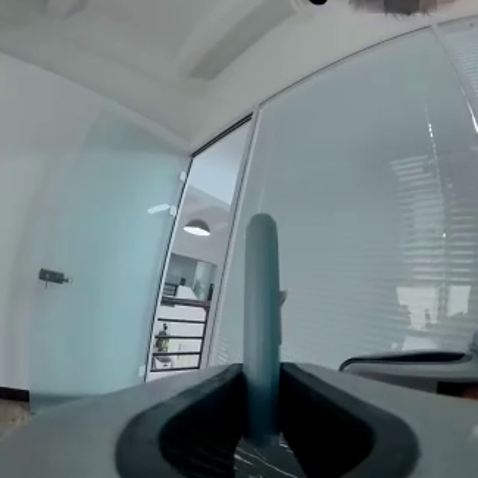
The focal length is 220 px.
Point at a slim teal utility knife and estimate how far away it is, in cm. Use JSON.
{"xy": [261, 306], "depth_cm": 10.7}
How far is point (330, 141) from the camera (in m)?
0.85
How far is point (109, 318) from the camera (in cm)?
144.2
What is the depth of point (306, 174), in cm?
89.5
